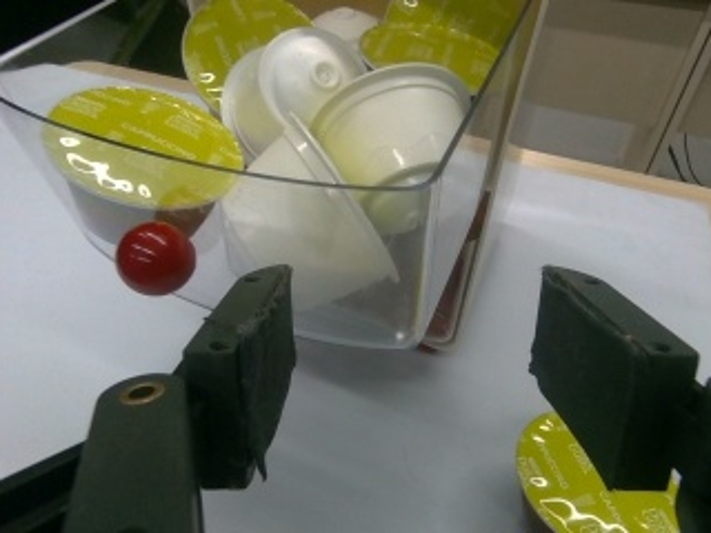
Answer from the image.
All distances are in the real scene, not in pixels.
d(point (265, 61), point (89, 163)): 6cm
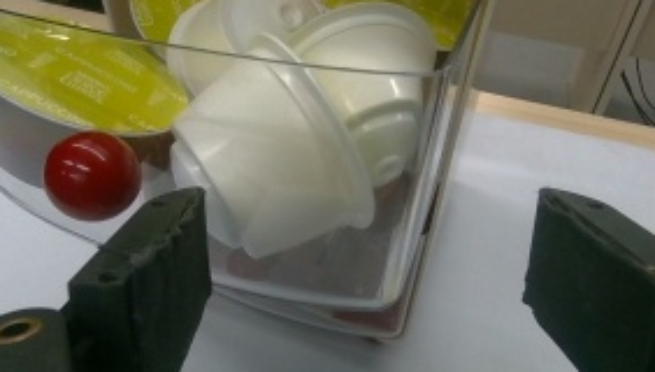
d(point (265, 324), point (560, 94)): 170cm
